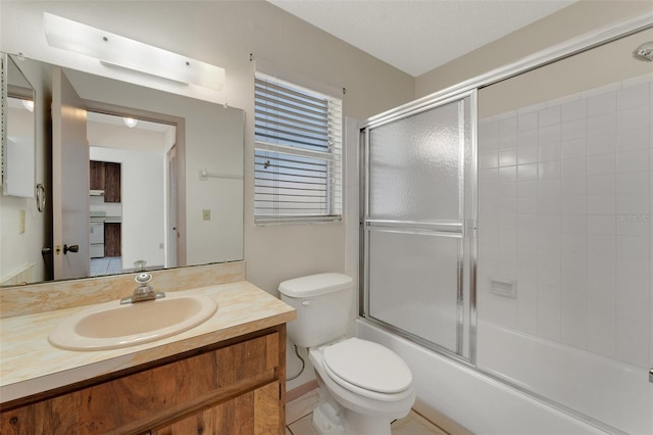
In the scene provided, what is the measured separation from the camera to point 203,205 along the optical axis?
141 centimetres

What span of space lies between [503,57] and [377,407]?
2323 mm

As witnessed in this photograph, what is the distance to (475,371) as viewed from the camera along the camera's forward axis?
1.43m

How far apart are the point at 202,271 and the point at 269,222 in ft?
1.49

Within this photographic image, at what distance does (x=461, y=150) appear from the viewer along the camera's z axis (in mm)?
1484

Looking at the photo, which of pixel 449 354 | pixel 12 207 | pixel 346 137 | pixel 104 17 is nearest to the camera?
pixel 12 207

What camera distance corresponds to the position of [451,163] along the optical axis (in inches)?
60.8

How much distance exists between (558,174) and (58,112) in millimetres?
2674

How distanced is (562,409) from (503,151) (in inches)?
63.6

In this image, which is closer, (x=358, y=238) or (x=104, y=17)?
(x=104, y=17)

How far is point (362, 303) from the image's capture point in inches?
83.3

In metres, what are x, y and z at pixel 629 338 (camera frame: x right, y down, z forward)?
(1.70, 0.68, 1.55)

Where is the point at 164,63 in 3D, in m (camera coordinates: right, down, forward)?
(-0.75, -0.71, 1.28)

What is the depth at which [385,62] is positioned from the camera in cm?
223

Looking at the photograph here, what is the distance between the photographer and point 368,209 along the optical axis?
2055 mm

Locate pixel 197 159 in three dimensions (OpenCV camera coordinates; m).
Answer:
(-0.65, -0.29, 1.39)

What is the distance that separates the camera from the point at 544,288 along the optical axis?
1.86 meters

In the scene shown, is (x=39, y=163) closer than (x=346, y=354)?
Yes

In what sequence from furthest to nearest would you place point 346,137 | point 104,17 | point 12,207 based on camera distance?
point 346,137 → point 104,17 → point 12,207

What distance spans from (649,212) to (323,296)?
183 cm

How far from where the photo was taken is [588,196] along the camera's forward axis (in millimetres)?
1690

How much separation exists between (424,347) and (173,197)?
1646mm

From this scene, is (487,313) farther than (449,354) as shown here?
Yes
